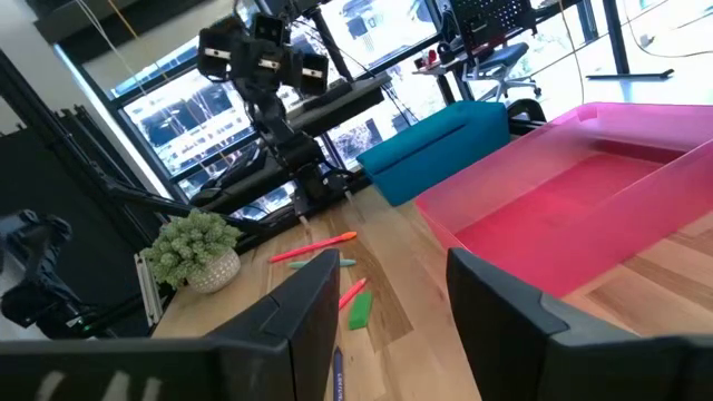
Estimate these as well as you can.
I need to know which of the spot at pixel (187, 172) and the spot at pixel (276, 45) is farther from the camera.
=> The spot at pixel (187, 172)
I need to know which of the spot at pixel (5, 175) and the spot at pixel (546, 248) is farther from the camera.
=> The spot at pixel (5, 175)
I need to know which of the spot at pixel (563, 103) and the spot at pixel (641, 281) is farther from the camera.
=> The spot at pixel (563, 103)
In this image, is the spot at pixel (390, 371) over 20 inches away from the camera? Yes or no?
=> No
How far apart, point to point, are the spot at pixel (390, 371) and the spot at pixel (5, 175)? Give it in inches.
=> 133.3 inches
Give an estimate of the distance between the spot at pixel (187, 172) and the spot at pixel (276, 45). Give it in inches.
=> 128.3 inches
